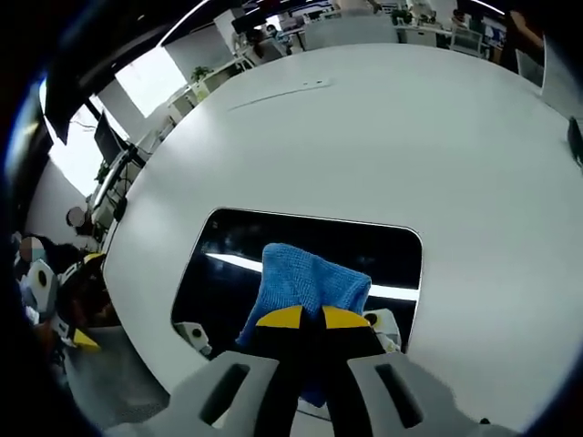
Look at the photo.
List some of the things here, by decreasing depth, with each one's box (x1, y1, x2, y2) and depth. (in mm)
green potted plant: [190, 66, 212, 83], 2879 mm
black glass panel: [172, 209, 422, 356], 166 mm

